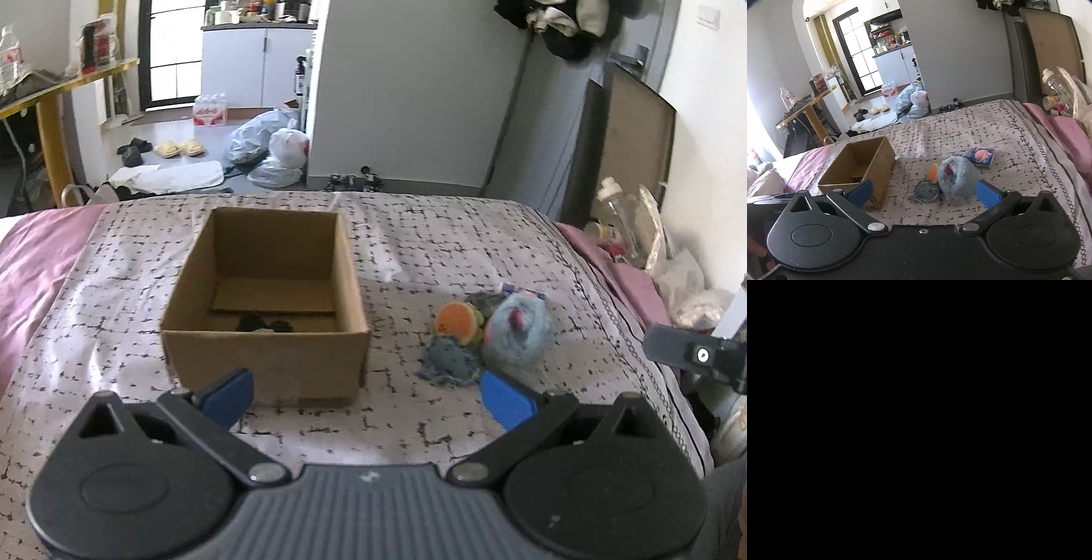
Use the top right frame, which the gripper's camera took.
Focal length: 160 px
distance from the surface at <943, 96> to the orange disc near <933, 173> is roughly one hundred thirty-two centimetres
A straight line from the surface at <798, 81> to the surface at <988, 62> would be two hundred six centimetres long.
Comparing the orange disc near <933, 173> with the surface at <988, 62>, the nearer to the camera is the orange disc near <933, 173>.
The surface at <1009, 87> is at a depth of one hundred forty-seven centimetres.
The surface at <978, 85> is at a depth of one hundred forty-nine centimetres.
Taking depth into account, the surface at <902, 106> and the surface at <1009, 87> are one hundred twenty centimetres apart.
